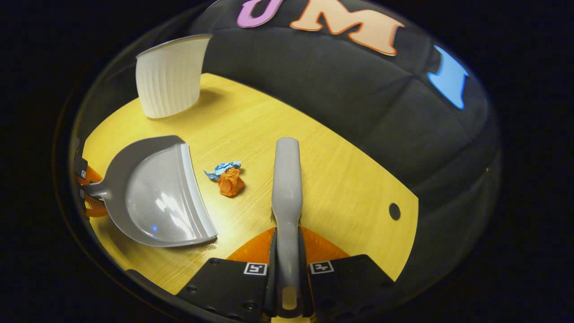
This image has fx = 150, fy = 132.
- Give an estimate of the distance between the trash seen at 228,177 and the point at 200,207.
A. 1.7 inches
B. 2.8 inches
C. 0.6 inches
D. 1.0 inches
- B. 2.8 inches
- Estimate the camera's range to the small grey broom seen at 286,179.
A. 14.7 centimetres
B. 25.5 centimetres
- A. 14.7 centimetres
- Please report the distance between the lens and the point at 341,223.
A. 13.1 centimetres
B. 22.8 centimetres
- B. 22.8 centimetres
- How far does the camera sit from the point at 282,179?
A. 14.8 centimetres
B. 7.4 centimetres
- A. 14.8 centimetres
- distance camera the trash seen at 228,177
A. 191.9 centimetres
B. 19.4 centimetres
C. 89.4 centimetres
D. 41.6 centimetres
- B. 19.4 centimetres
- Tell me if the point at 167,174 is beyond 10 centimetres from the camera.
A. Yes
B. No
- A. Yes
